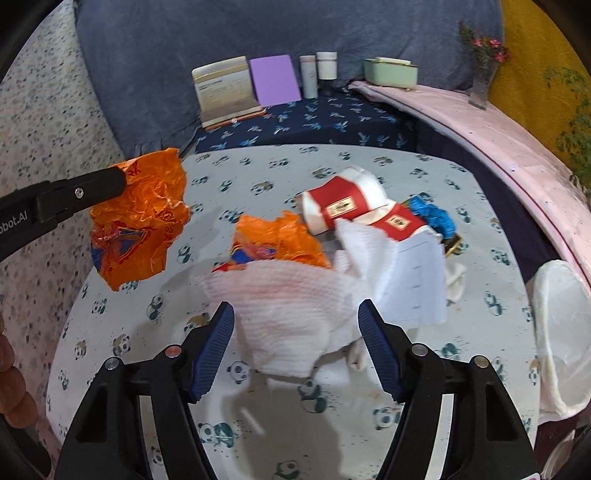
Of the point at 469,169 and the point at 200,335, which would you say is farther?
the point at 469,169

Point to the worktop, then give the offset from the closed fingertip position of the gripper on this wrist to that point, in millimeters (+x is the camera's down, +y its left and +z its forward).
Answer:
(259, 425), offset (111, 33, 18)

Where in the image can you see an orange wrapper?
[140, 218]

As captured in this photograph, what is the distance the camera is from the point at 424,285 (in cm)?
14.0

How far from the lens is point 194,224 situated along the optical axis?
0.31 meters

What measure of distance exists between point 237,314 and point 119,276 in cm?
12.2

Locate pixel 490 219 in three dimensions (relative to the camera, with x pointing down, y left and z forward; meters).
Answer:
(-0.045, -0.302, 0.261)

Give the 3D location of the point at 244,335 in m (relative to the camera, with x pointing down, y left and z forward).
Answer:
(0.051, 0.031, 0.126)

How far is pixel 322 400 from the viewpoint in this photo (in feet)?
0.52

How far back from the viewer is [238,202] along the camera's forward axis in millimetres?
327

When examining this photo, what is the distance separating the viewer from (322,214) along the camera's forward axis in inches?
8.80

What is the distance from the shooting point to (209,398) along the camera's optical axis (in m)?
0.16

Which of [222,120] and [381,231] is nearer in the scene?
[381,231]

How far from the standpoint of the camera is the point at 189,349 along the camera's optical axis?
0.07 m

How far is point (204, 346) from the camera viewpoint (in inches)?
2.92

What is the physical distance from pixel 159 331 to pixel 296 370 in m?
0.17

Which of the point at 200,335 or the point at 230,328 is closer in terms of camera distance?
the point at 200,335

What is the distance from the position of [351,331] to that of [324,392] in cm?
6.7

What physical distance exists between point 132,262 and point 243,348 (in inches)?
4.63
